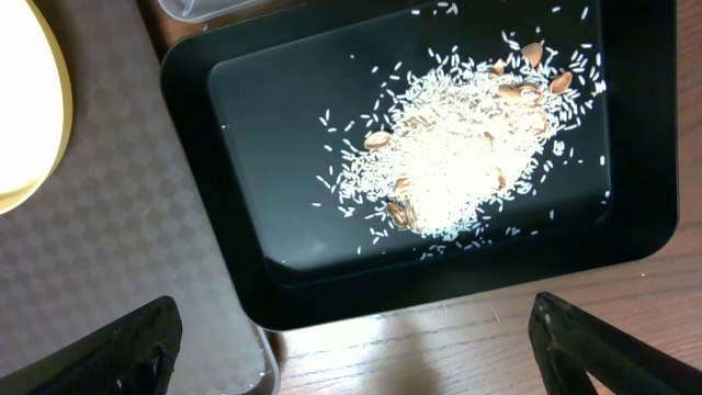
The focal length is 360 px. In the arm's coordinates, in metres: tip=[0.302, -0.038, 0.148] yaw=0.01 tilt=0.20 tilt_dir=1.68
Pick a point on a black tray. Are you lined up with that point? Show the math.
Black tray: at (255, 76)
Spot straight below the gripper: (353, 194)
Error right in the picture ≈ -0.065 m
Error up in the picture ≈ 0.079 m
Picture right, in the arm's axes = (cos(yaw), sin(yaw)) = (cos(0.01), sin(0.01)) = (1.000, 0.010)
Picture up, in the arm's axes = (-sin(yaw), cos(yaw)) = (-0.010, 1.000)
Move = error right · picture right + error up · picture up = -0.065 · (1.000, 0.010) + 0.079 · (-0.010, 1.000) = (-0.066, 0.078) m
New position = tip + move = (0.302, -0.038) + (-0.066, 0.078) = (0.236, 0.040) m
Distance to move = √((-0.066)² + 0.078²) = 0.102 m
Lined up (within 0.02 m)? 0.102 ≥ 0.02, so no
